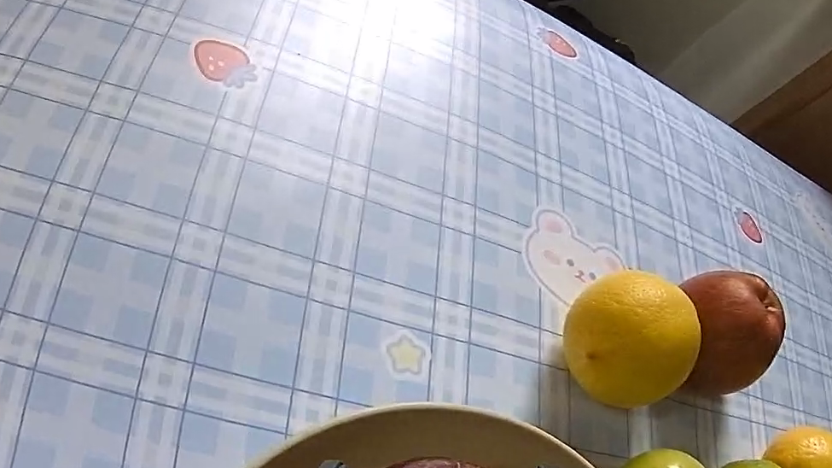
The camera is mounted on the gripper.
Tell me how wide the lemon at (629,336) is. (in m) Answer in a sentence.
Answer:
That'd be about 0.056 meters.
dist the lemon at (629,336) to the apple at (742,324) (m)? Tell me briefly.
Answer:
About 0.074 meters.
